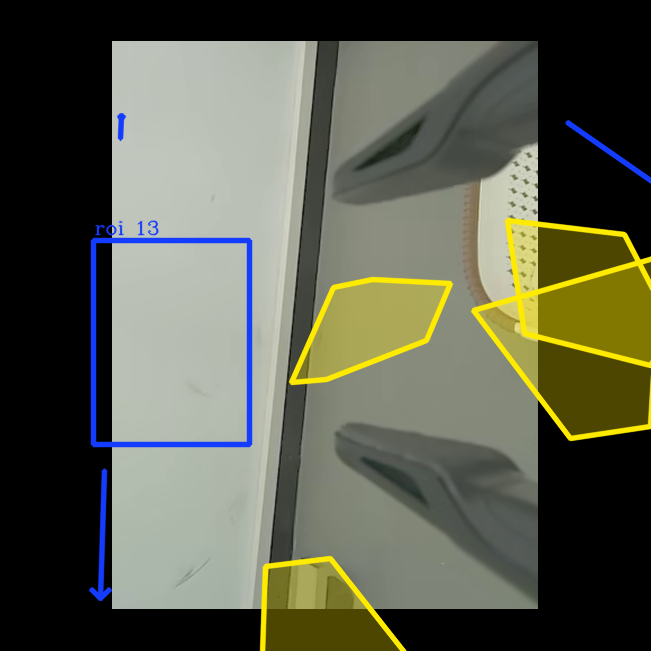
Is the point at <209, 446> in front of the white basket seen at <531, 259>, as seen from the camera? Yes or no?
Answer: No
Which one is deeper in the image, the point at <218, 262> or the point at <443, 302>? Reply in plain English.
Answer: Looks like the point at <218, 262>.
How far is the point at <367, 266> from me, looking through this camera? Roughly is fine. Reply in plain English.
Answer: Approximately 81 cm.
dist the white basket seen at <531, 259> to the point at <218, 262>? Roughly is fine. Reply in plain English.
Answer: 45 cm or so.
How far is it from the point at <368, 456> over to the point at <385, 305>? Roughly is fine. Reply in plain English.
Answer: Roughly 69 cm.
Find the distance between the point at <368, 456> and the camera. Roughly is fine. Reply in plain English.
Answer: 10 cm from the camera.
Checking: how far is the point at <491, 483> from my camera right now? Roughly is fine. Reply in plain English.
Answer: I'd say 8 cm.
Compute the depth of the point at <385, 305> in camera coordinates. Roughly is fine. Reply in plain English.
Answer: The point at <385, 305> sits about 78 cm away.
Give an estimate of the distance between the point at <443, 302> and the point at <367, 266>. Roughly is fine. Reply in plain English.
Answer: Around 16 cm.
